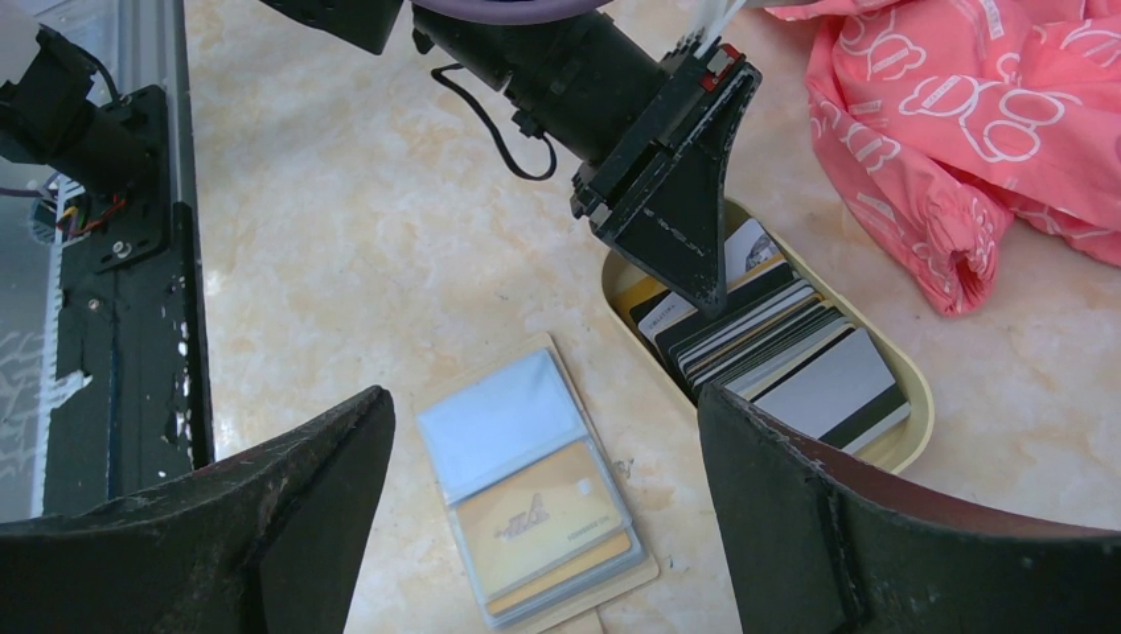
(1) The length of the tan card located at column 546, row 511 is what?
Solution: Around 0.087 m long.
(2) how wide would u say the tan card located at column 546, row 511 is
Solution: Best guess: 0.056 m.
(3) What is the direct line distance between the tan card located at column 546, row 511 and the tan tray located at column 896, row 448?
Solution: approx 0.188 m
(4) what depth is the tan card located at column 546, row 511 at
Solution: The depth is 0.319 m.
